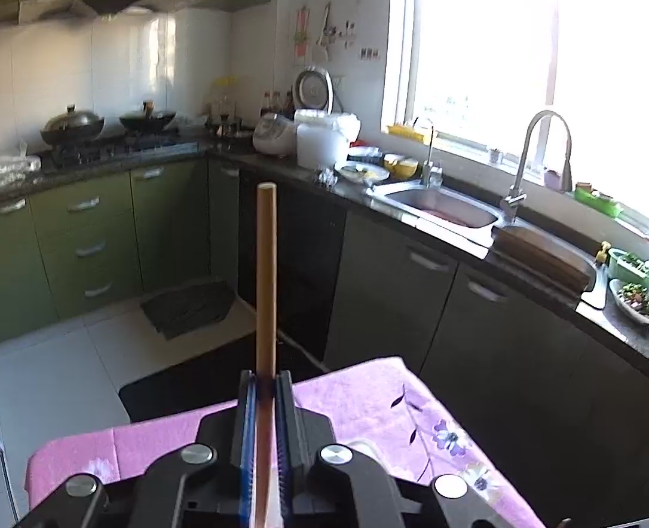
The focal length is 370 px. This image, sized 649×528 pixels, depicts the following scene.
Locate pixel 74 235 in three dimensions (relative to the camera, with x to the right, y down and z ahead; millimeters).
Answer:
(-1078, -145, 1338)

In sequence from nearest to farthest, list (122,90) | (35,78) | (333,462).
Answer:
(333,462)
(35,78)
(122,90)

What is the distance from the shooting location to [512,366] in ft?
2.791

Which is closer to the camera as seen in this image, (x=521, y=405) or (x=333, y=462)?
(x=333, y=462)

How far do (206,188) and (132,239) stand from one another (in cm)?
44.5

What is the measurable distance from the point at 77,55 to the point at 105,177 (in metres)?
0.828

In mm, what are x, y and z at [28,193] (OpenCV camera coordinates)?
(-1168, -319, 1108)

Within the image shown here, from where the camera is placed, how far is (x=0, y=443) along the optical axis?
32.84 inches

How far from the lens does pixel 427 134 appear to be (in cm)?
145.9

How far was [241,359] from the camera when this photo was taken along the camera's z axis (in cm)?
154.7

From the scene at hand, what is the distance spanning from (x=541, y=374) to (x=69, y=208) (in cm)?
177.4

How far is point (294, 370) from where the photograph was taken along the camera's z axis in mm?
1473

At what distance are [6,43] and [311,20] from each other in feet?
5.256

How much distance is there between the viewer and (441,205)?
1.323 m

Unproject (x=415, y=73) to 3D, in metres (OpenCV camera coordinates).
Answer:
(0.455, -0.888, 1.525)

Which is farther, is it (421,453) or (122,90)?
(122,90)

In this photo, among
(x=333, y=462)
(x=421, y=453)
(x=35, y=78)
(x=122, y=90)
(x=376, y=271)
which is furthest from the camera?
(x=122, y=90)

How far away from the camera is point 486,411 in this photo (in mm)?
934

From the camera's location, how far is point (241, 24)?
1903 millimetres

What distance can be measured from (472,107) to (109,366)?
1.946 metres

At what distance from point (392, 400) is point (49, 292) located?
1584 mm

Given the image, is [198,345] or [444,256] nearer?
[444,256]

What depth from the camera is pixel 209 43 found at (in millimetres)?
1931
